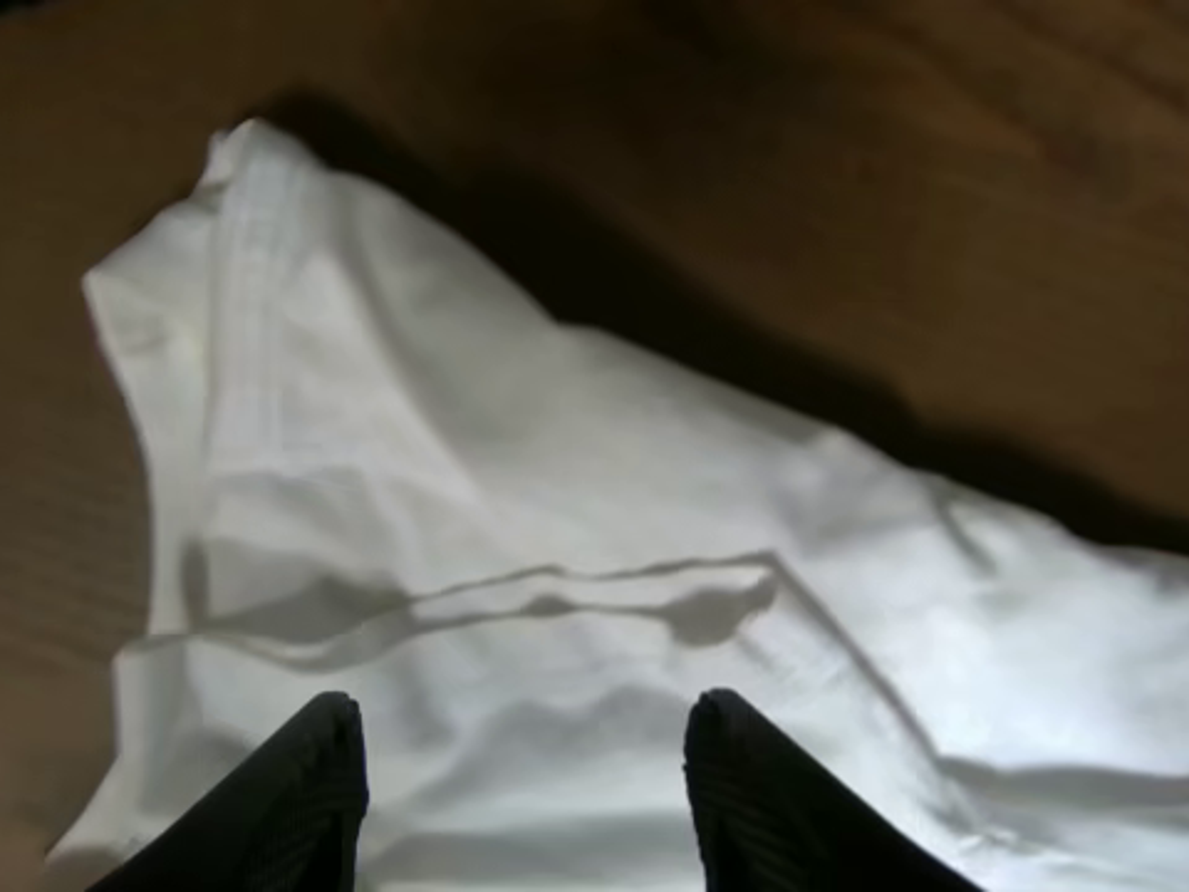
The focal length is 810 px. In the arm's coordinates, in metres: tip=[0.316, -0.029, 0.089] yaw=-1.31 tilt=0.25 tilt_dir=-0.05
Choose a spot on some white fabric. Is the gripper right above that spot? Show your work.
White fabric: at (506, 533)
Spot straight below the gripper: (494, 518)
Error right in the image ≈ 0.003 m
Error up in the image ≈ -0.005 m
Image right, in the arm's axes = (cos(yaw), sin(yaw)) = (cos(-1.31), sin(-1.31)) = (0.258, -0.966)
Image up, in the arm's axes = (-sin(yaw), cos(yaw)) = (0.966, 0.258)
Move = error right × image right + error up × image up = 0.003 × (0.258, -0.966) + (-0.005) × (0.966, 0.258) = (-0.004, -0.004) m
Goal = tip + move = (0.316, -0.029) + (-0.004, -0.004) = (0.312, -0.033) m
Distance to move = √((-0.004)² + (-0.004)²) = 0.006 m
Lined up (within 0.02 m)? 0.006 < 0.02, so yes
